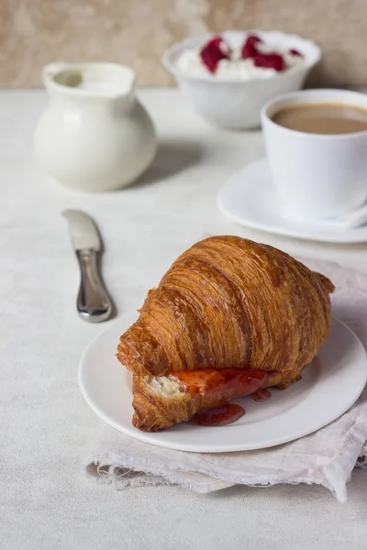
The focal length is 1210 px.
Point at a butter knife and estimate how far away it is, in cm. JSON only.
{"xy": [88, 268], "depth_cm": 79.9}
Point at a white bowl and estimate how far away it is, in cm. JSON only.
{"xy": [236, 91], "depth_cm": 95.9}
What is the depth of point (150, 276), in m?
0.802
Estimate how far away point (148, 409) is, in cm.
63.5
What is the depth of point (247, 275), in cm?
66.4
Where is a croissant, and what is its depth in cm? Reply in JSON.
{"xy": [223, 329], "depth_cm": 65.2}
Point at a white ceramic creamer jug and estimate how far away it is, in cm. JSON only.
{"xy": [94, 126], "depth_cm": 88.6}
